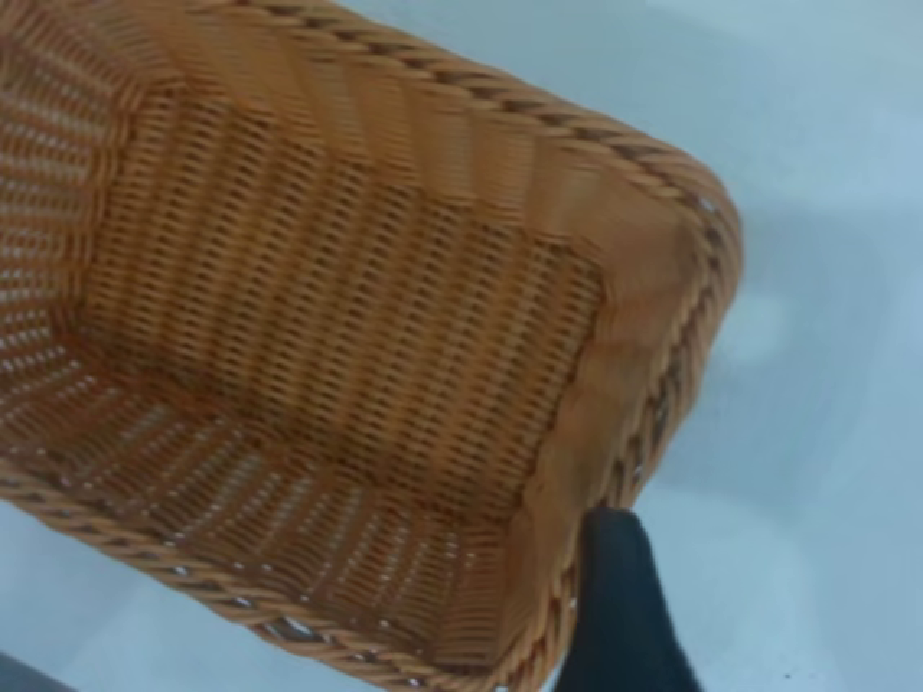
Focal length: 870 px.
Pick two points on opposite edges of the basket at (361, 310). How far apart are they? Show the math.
Physical size ≈ 20.6 cm
Opposite edges: (187, 593), (413, 38)
Size in the image = sqrt((413 - 187)^2 + (593 - 38)^2) = 599 px
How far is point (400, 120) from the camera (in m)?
0.32
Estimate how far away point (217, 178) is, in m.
0.38
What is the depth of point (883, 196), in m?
0.33
